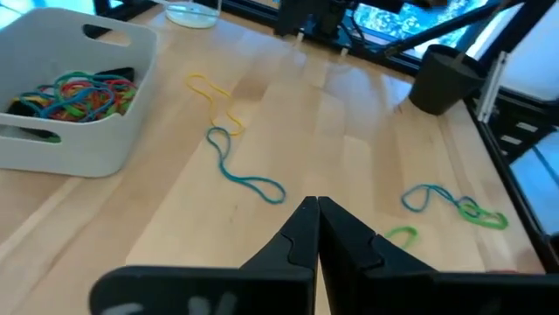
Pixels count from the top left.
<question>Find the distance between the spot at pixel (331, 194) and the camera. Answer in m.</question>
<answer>I'd estimate 0.355m.</answer>
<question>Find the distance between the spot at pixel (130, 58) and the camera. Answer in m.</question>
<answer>I'd estimate 0.382m.</answer>
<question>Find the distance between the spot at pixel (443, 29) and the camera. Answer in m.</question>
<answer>I'd estimate 0.595m.</answer>
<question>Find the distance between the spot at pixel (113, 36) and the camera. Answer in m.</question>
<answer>I'd estimate 0.449m.</answer>
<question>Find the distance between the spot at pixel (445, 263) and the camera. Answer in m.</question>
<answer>I'd estimate 0.326m.</answer>
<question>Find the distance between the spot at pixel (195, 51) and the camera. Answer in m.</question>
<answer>I'd estimate 0.508m.</answer>
